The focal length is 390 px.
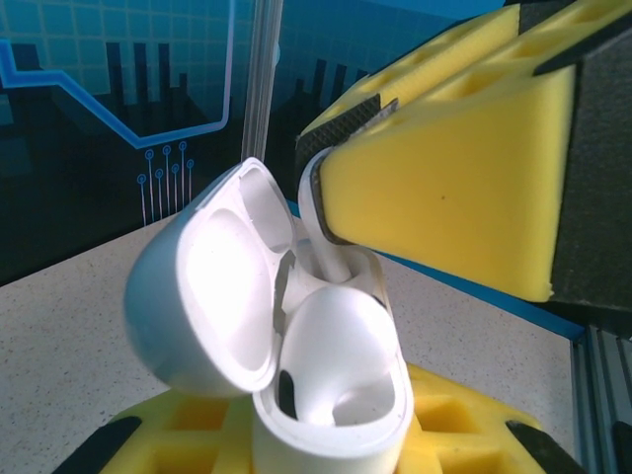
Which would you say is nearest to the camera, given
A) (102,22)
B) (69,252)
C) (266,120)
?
(102,22)

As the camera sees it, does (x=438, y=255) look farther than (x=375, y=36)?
No

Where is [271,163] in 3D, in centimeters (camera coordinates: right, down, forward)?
(-10.2, -16.6, 87.4)

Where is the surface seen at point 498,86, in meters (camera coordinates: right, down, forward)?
(0.026, -0.022, 0.055)

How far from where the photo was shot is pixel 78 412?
0.38 m

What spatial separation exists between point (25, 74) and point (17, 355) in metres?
0.32

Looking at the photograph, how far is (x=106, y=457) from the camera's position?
2.12 inches

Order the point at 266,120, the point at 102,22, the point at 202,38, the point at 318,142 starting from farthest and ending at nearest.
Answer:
the point at 266,120, the point at 202,38, the point at 102,22, the point at 318,142

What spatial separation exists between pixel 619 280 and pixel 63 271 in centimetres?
63.8

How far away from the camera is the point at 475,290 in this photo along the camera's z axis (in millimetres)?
702

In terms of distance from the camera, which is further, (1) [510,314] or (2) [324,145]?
(1) [510,314]

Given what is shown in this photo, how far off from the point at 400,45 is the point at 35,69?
0.53m

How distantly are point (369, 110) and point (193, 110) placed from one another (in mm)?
674

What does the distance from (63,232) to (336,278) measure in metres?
0.60

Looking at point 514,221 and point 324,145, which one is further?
point 324,145

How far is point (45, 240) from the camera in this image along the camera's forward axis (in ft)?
1.77

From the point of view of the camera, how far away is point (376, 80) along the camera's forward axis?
0.10 meters

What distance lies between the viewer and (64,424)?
36.9cm

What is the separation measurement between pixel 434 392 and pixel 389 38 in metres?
0.69

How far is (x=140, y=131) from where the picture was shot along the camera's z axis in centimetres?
60.9

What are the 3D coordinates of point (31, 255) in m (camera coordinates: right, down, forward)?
(-0.397, 0.026, 0.529)

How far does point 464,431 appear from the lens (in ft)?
0.21

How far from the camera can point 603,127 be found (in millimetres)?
50
